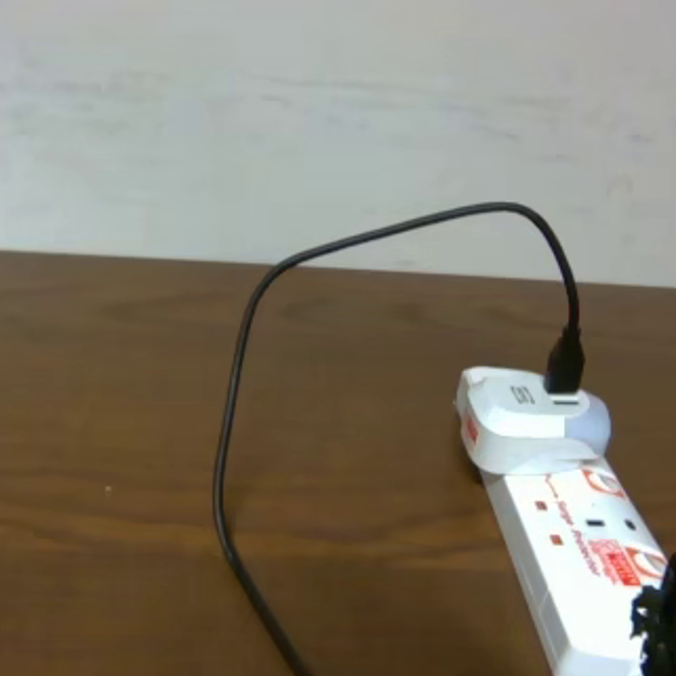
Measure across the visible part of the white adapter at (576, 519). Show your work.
Real span ≈ 6.3 cm
Edges: (508, 547), (628, 500)
Span in the image = sqrt((628 - 508)^2 + (547 - 500)^2) = 129 px
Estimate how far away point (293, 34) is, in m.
0.521
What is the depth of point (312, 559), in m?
0.315
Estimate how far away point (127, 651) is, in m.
0.269
